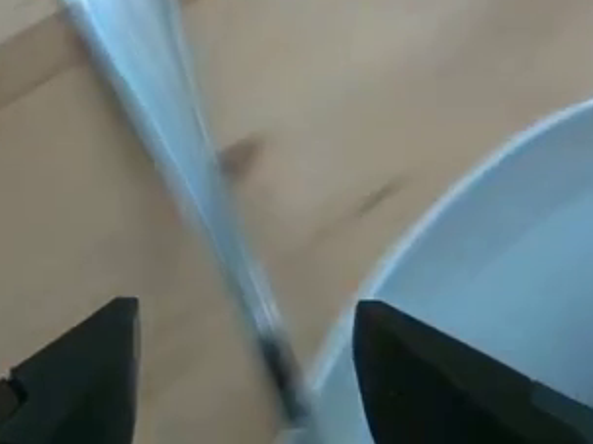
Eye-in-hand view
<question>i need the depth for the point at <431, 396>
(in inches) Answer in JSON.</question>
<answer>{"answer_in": 3}</answer>
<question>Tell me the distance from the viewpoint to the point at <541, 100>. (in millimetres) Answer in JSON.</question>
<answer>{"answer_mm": 193}</answer>
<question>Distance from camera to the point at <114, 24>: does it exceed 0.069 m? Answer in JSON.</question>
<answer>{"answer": true}</answer>
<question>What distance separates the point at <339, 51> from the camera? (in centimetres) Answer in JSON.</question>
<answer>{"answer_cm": 16}</answer>
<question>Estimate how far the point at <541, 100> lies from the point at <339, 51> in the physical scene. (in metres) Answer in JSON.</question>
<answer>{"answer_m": 0.07}</answer>
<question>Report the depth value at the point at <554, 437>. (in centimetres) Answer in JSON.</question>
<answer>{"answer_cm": 7}</answer>
